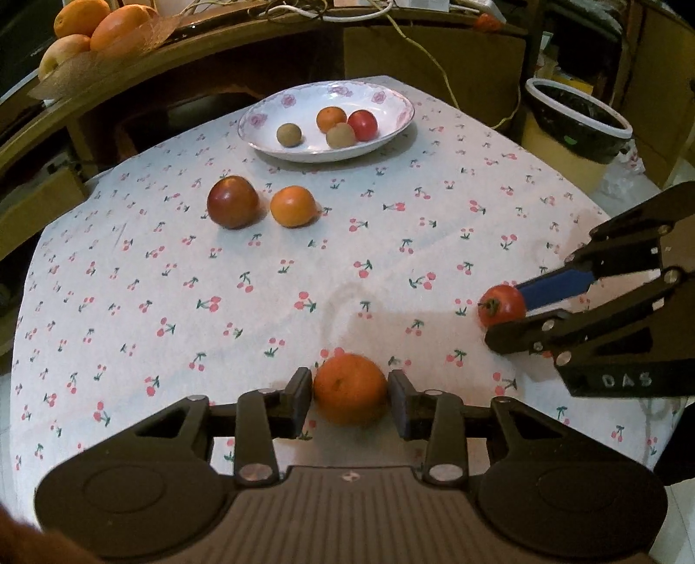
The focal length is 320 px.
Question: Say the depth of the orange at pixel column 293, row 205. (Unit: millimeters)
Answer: approximately 224 millimeters

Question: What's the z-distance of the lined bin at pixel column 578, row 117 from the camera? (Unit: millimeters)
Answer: approximately 408 millimeters

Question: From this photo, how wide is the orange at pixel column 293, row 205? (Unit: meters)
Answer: approximately 0.033 meters

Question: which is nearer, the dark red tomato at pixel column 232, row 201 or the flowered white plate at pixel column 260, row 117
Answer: the dark red tomato

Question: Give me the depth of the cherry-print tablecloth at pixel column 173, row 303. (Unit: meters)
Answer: approximately 0.206 meters

